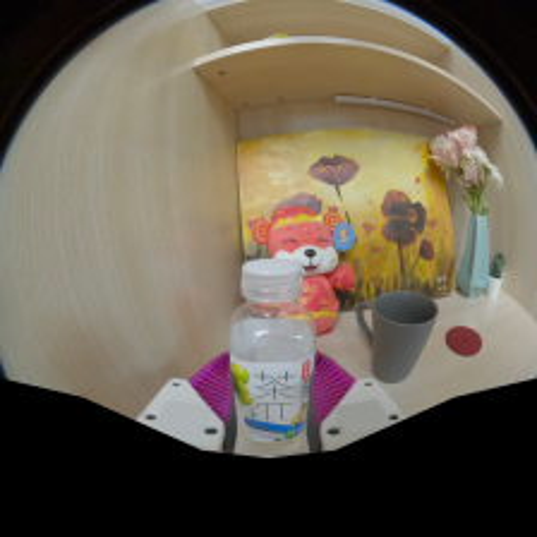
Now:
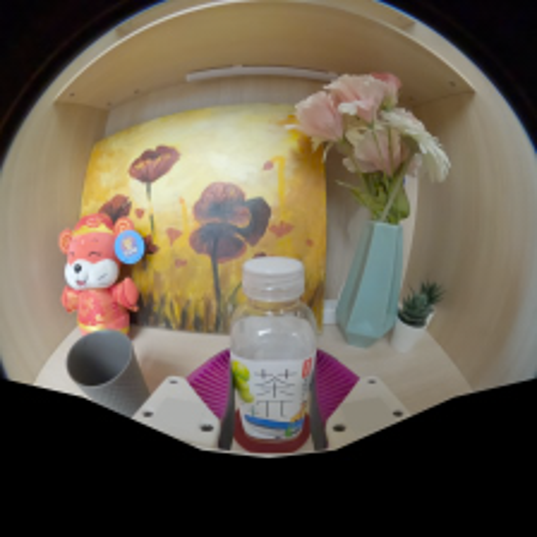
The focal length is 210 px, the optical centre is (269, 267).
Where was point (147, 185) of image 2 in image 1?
[336, 187]
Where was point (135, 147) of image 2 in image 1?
[307, 152]
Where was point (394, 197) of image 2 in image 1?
[482, 201]
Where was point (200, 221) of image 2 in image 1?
[387, 218]
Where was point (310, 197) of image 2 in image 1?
[441, 202]
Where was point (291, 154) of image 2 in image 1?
[426, 172]
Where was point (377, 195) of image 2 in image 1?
[474, 199]
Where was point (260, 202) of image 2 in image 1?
[419, 205]
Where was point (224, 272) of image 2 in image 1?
[406, 254]
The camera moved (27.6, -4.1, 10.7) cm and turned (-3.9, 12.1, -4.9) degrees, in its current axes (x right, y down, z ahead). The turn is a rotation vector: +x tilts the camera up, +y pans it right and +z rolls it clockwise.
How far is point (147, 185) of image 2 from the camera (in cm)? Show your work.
In image 1: (336, 187)
Lens distortion: too large to triangulate
Depth: about 29.5 cm
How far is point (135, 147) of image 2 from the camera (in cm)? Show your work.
In image 1: (307, 152)
Lens distortion: too large to triangulate
Depth: about 28.5 cm
